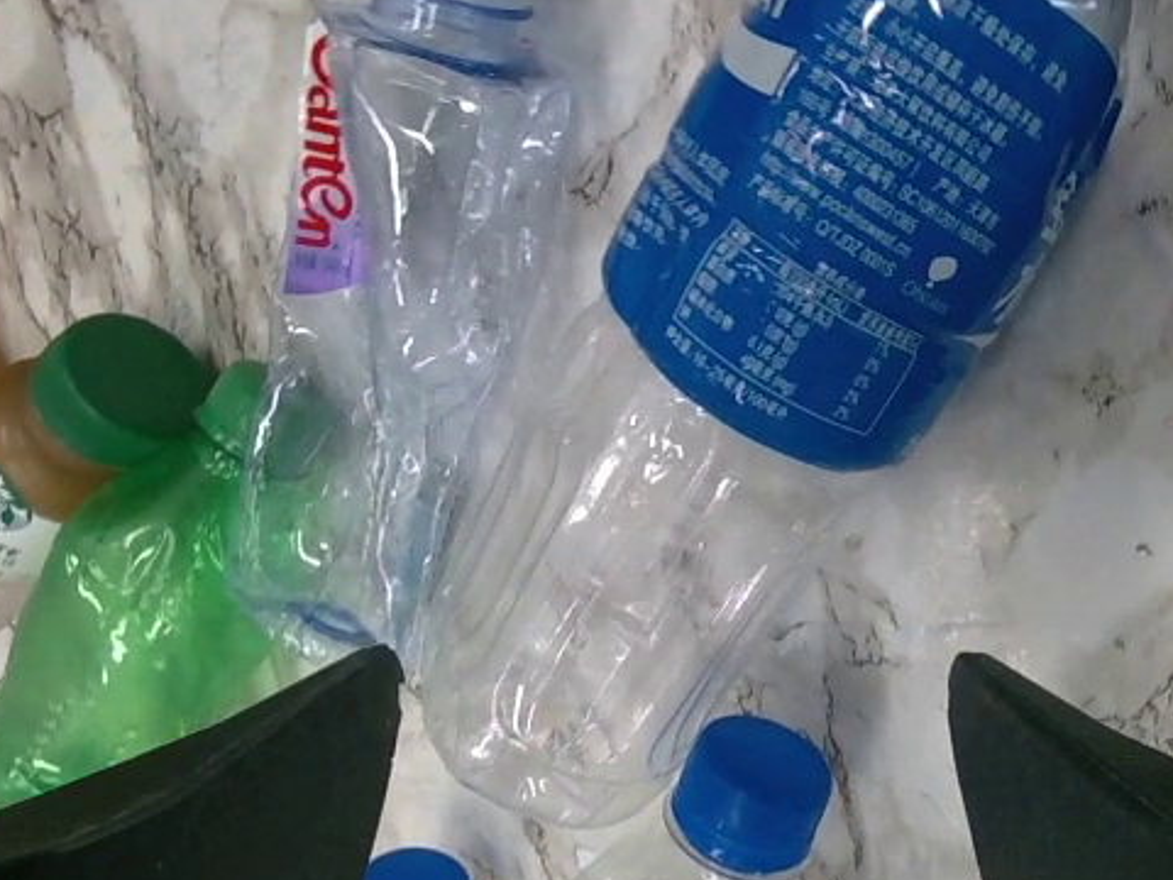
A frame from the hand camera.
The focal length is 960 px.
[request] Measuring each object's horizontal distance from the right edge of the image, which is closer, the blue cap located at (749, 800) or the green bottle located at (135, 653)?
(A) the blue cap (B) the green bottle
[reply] A
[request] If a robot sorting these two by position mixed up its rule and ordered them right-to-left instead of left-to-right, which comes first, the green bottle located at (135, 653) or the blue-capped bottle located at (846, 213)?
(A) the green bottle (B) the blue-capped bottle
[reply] B
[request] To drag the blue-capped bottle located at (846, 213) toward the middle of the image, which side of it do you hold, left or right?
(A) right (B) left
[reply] B
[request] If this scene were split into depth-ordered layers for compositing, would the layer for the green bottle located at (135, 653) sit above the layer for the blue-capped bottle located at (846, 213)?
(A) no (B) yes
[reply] A
